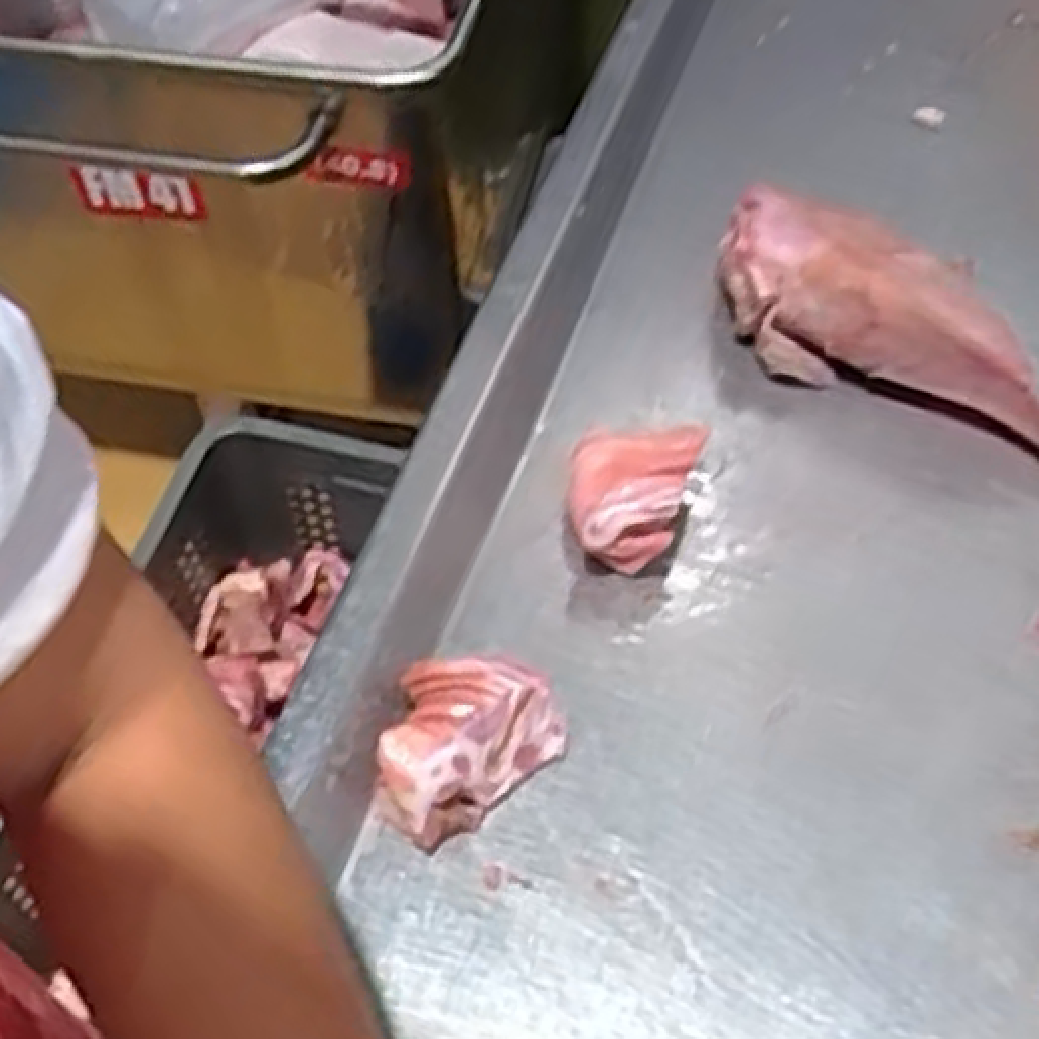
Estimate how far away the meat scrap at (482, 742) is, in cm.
56.1
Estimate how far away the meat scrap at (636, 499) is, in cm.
62.6
